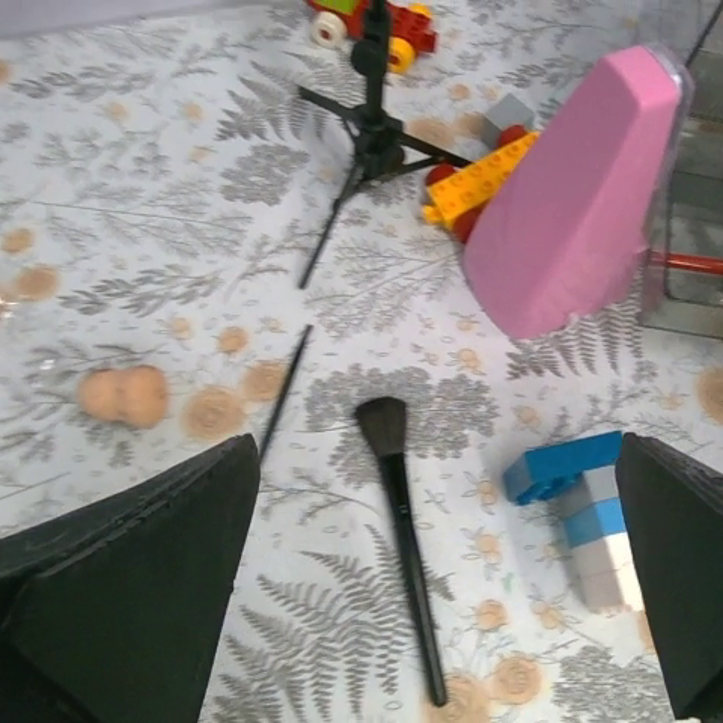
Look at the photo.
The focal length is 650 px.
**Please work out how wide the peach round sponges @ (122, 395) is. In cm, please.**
I'd put it at 3.3 cm.

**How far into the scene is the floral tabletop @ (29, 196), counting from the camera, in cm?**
47.3 cm, roughly.

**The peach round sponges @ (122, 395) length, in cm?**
5.5 cm, roughly.

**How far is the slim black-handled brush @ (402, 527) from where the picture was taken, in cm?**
It's roughly 40.6 cm from the lens.

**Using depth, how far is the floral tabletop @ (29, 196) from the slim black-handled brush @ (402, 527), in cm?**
That's roughly 36.7 cm.

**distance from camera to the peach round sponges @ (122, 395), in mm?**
About 389 mm.

